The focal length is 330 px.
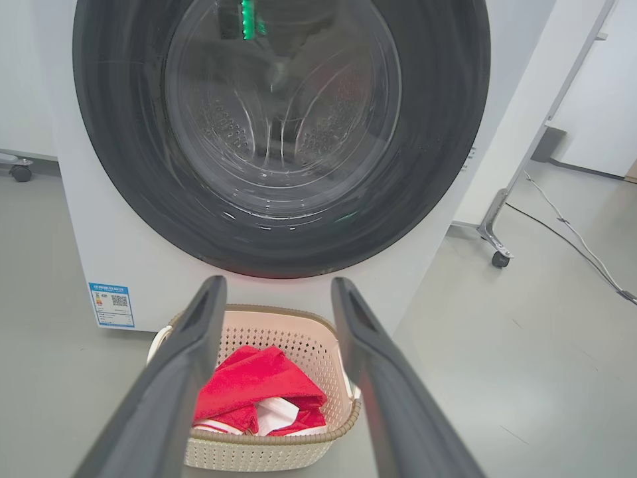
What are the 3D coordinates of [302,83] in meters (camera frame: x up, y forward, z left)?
(0.196, 0.407, 0.020)

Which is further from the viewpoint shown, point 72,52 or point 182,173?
point 182,173

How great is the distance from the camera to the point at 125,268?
0.490m

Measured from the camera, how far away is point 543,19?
370 mm

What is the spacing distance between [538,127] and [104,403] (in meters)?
1.284

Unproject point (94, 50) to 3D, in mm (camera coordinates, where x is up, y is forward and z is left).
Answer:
(202, 315, 238)

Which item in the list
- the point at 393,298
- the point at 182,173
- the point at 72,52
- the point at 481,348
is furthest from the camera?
the point at 481,348

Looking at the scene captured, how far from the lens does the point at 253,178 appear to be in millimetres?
462

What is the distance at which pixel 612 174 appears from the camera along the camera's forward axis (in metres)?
2.717

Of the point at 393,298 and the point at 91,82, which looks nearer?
the point at 91,82

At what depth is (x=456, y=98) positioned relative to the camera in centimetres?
38.5

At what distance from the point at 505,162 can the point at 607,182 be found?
2203mm

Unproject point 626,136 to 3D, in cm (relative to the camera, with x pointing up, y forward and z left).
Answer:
(76.6, 254.7, -228.8)

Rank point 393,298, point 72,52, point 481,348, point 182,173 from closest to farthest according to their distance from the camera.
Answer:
point 72,52 → point 182,173 → point 393,298 → point 481,348

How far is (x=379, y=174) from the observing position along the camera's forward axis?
446 mm

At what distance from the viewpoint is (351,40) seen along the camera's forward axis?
0.367 meters

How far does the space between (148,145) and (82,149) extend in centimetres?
9.4

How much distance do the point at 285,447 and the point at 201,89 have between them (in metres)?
0.440

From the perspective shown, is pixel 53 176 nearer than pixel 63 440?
No

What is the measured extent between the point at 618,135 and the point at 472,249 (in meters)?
2.320

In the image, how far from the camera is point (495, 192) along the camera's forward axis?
115.3 centimetres

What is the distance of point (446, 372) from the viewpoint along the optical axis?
69.5cm

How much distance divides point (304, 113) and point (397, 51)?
0.427 ft
